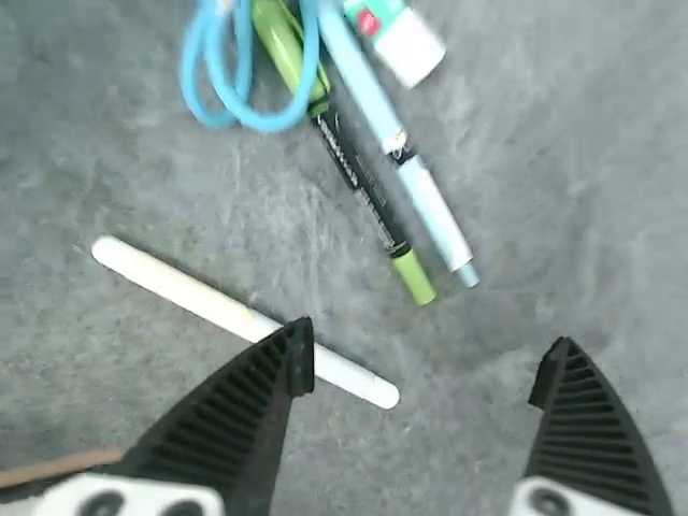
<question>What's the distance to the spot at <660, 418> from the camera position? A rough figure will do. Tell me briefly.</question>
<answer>0.25 m.</answer>
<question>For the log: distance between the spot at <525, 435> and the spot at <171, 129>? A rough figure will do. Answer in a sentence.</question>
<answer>I get 0.21 m.</answer>
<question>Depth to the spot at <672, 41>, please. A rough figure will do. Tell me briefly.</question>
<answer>0.21 m, roughly.</answer>
